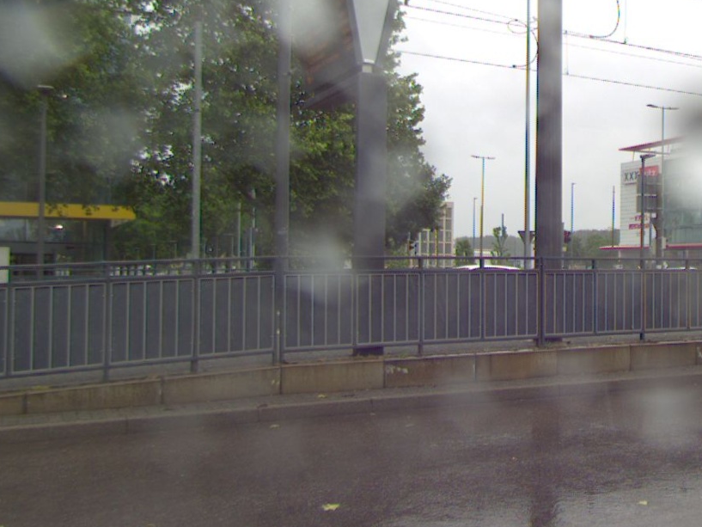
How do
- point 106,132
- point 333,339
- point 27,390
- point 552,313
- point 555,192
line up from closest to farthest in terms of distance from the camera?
point 27,390
point 333,339
point 552,313
point 555,192
point 106,132

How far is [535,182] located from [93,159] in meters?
27.2

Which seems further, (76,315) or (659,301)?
(659,301)

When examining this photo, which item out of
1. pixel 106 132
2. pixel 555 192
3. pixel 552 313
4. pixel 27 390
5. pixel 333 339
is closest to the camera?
pixel 27 390

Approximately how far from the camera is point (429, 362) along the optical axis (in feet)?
27.7

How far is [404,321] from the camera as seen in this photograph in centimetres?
852

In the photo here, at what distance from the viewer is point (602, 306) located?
9.38 metres

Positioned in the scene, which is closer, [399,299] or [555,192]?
[399,299]

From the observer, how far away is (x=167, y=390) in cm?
769

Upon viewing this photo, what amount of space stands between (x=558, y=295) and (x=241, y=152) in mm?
31052

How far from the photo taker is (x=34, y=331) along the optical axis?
748 centimetres

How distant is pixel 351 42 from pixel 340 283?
2341mm

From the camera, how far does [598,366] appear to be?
29.7 feet

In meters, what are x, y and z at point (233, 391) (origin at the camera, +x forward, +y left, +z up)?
(7.83, 0.99, -1.08)

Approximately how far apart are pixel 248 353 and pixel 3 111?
28637 mm

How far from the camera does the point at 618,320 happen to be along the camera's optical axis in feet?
31.2

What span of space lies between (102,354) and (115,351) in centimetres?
10

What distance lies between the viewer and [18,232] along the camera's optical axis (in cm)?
5511

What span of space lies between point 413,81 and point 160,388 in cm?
3432

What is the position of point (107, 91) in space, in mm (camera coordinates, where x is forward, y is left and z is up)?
(35522, 9170, 6460)

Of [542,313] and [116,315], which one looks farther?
[542,313]

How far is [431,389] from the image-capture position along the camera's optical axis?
7959mm

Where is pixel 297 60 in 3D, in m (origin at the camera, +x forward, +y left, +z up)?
(10.00, 0.58, 2.23)
